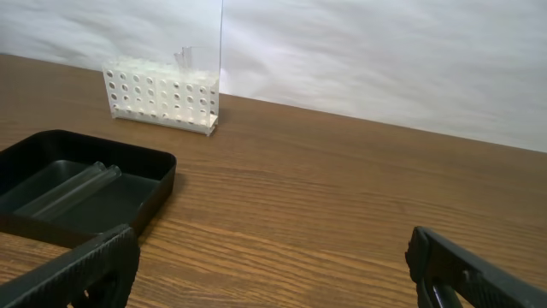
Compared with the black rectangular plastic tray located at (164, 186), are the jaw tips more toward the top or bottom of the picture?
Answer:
bottom
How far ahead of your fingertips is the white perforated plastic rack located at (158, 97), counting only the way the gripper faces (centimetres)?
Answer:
approx. 38.3 centimetres
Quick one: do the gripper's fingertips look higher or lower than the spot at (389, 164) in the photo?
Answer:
lower
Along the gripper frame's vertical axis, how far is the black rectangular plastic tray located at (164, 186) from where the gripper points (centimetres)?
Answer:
10.5 centimetres down
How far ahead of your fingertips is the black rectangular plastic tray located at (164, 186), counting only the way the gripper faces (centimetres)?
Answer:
approx. 18.7 centimetres
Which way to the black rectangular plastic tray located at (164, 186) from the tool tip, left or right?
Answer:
left
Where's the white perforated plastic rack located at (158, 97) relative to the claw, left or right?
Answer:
left
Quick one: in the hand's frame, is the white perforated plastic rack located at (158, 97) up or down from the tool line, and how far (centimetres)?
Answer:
6.2 centimetres down
